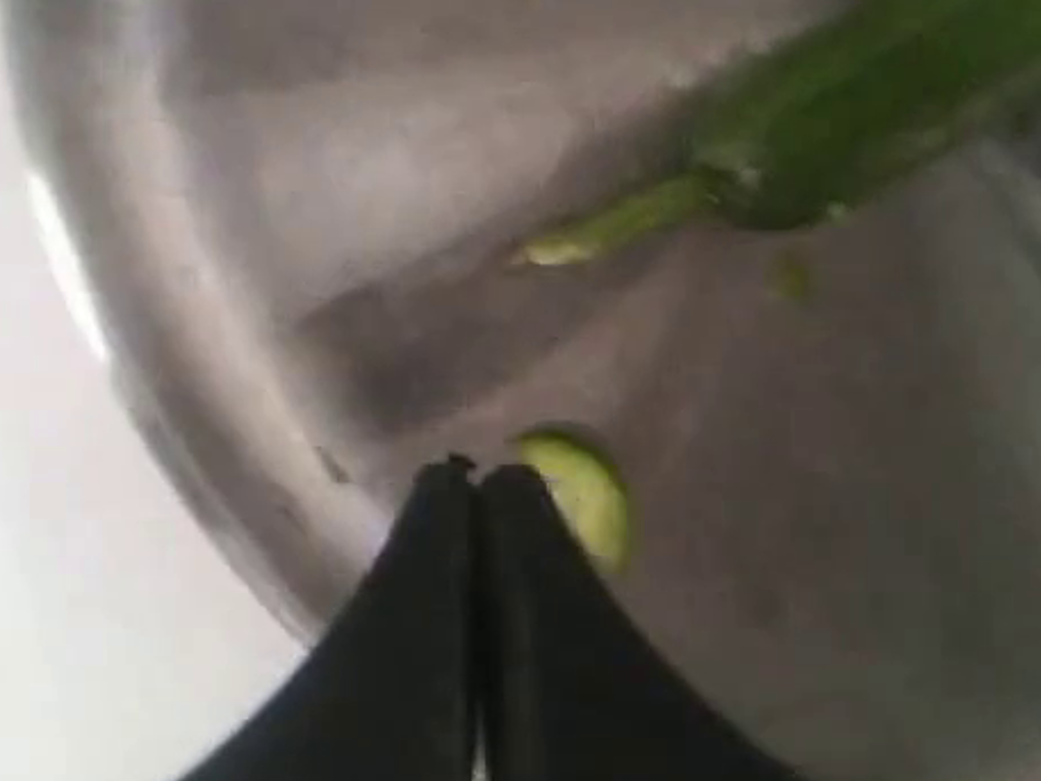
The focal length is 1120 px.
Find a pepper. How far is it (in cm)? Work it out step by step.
Position in the image: (921, 60)
Opposite edges: (818, 26), (912, 171)
Span in the image = √((912 - 818)² + (171 - 26)²) = 173 px
Actual span ≈ 2.8 cm
Distance from the camera = focal length · actual span / span in the image = 1120 · 2.8 / 173 = 18.1 cm
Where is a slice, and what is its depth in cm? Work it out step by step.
Position in the image: (584, 495)
Opposite edges: (546, 433), (628, 552)
Span in the image = √((628 - 546)² + (552 - 433)²) = 145 px
Actual span ≈ 2.3 cm
Distance from the camera = focal length · actual span / span in the image = 1120 · 2.3 / 145 = 17.8 cm
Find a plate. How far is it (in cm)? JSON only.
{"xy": [422, 28], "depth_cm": 17.5}
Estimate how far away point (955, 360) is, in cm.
18.8
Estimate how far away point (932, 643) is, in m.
0.185
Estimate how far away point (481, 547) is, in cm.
9.6
